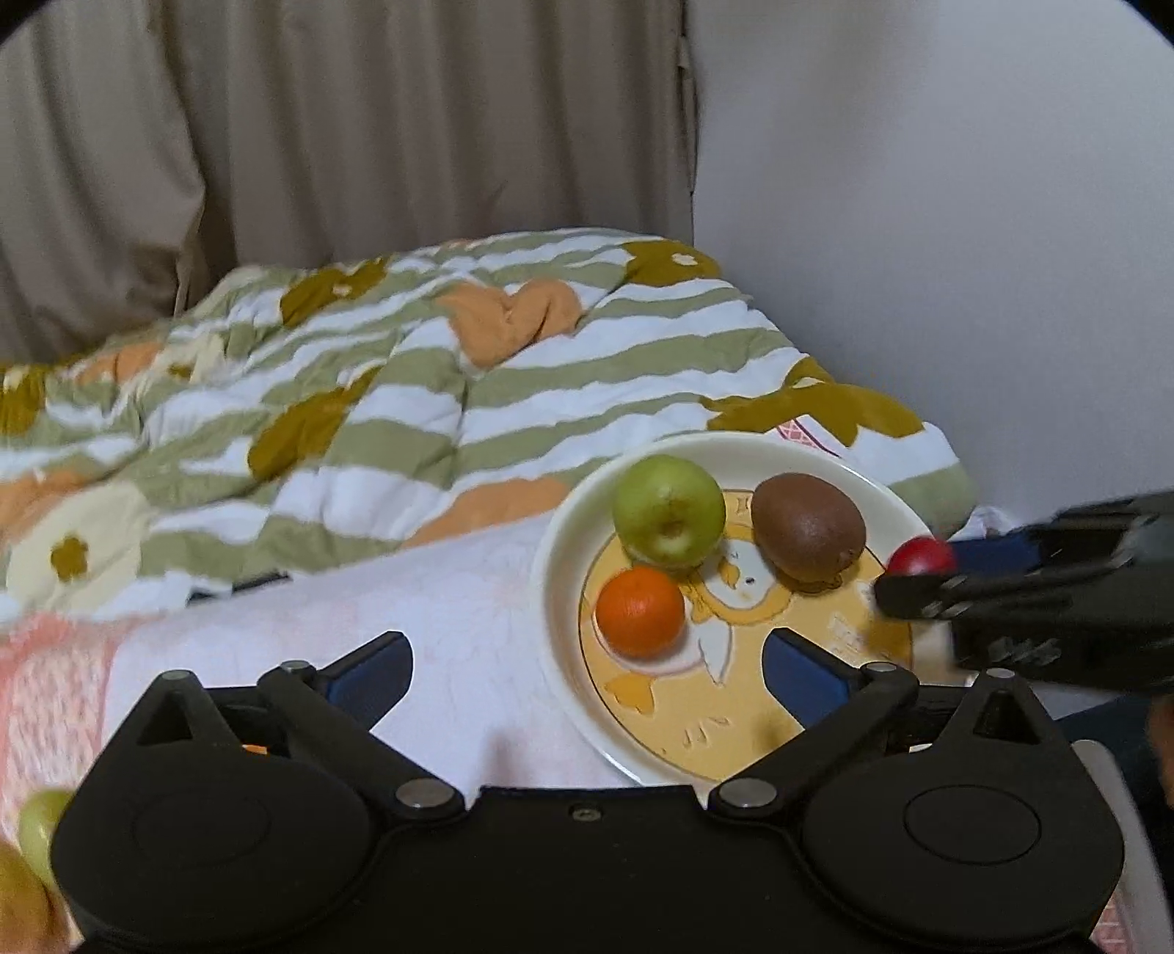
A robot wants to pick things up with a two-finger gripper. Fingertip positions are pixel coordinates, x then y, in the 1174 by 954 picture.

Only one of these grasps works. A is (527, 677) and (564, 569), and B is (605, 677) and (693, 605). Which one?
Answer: B

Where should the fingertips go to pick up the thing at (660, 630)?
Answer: [[587, 580], [701, 671]]

